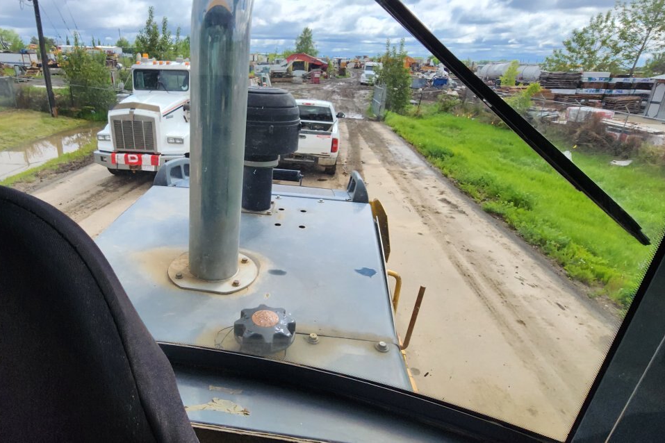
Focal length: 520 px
To pick up the black air filter housing, how wide is it across? Give it in metres. Round it. roughly 0.3 m
